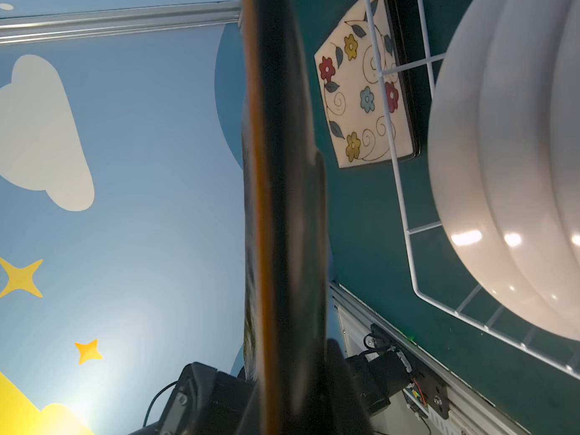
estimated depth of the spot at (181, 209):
71.5 cm
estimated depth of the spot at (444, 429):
52.3 cm
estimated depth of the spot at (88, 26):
58.3 cm
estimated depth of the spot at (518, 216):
10.4 cm
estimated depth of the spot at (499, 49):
9.6 cm
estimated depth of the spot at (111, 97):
63.1 cm
